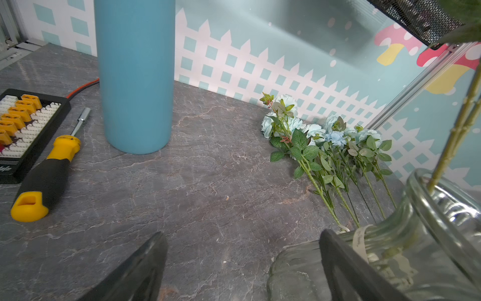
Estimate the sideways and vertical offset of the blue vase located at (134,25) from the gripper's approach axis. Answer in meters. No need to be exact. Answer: Left 0.11 m, then up 0.11 m
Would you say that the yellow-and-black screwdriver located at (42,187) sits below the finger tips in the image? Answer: No
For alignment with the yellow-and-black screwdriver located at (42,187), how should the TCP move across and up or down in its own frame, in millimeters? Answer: Left 214 mm, then down 30 mm
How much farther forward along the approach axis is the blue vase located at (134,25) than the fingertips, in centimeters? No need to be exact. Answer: ~14 cm
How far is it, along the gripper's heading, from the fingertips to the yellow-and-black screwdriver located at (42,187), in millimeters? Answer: ~80 mm
